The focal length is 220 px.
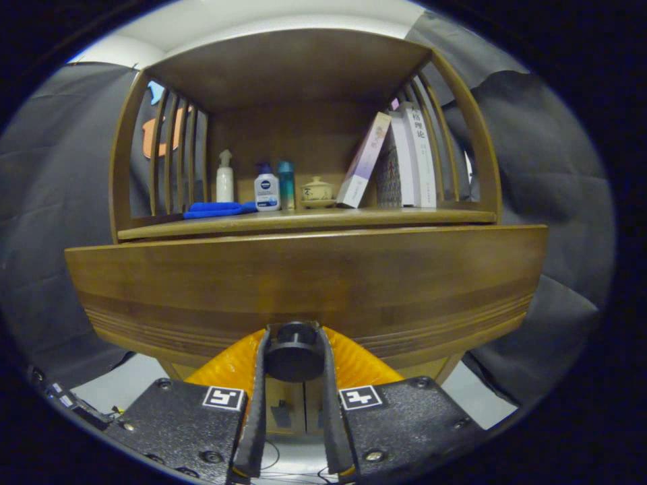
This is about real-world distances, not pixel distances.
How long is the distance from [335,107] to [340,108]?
1.6cm

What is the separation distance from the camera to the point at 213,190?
0.519 meters

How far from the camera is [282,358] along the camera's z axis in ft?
0.319

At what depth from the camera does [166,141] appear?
12.37 inches

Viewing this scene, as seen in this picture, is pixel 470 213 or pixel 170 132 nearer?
pixel 470 213

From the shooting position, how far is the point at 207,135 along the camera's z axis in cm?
47.1

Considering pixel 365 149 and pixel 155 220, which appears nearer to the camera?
pixel 155 220

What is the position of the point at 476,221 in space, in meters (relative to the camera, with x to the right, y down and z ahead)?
(0.197, -0.030, 0.224)

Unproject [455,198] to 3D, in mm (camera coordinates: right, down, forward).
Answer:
(234, -87, 319)

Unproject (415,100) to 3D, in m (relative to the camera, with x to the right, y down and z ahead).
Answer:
(0.217, -0.356, 0.338)

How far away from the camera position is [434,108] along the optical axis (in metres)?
0.292

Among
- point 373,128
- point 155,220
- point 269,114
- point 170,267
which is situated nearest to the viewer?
point 170,267

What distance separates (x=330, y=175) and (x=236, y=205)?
0.868 ft

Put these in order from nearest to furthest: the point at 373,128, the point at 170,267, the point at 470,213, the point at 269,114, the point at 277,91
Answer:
the point at 170,267, the point at 470,213, the point at 373,128, the point at 277,91, the point at 269,114

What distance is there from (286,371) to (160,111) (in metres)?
0.510

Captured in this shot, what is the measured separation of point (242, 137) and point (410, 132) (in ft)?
1.412

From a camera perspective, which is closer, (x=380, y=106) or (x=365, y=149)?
(x=365, y=149)

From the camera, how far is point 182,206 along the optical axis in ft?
1.293

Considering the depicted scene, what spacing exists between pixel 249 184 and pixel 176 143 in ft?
0.777

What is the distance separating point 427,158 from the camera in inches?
14.27

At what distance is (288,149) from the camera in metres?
0.523

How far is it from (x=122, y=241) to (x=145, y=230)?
5.9 cm

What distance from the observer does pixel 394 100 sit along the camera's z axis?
45.3cm
